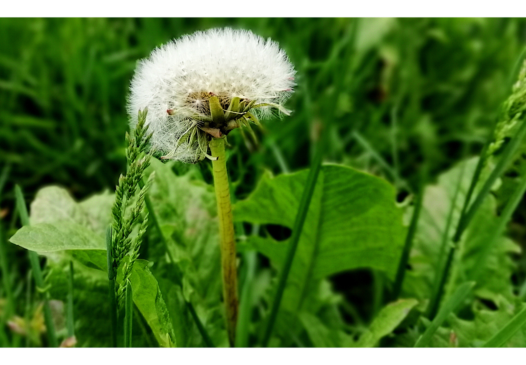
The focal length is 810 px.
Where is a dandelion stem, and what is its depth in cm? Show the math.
Position in the image: (225, 236)
Edge pixels: (217, 138), (233, 345)
Span in the image = √((233 - 217)² + (345 - 138)²) = 208 px
True span ≈ 5.7 cm
Distance = focal length × true span / span in the image = 810 × 5.7 / 208 = 22.2 cm
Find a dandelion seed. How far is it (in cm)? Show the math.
Position in the image: (204, 80)
Edge pixels: (132, 118), (288, 59)
Span in the image = √((288 - 132)² + (118 - 59)²) = 167 px
True span ≈ 4.2 cm
Distance = focal length × true span / span in the image = 810 × 4.2 / 167 = 20.4 cm
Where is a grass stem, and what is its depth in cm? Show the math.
Position in the image: (295, 238)
Edge pixels: (263, 346), (325, 132)
Span in the image = √((325 - 263)² + (346 - 132)²) = 223 px
True span ≈ 6.2 cm
Distance = focal length × true span / span in the image = 810 × 6.2 / 223 = 22.5 cm
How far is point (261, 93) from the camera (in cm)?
20.4
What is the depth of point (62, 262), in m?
0.248
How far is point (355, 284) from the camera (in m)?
0.342
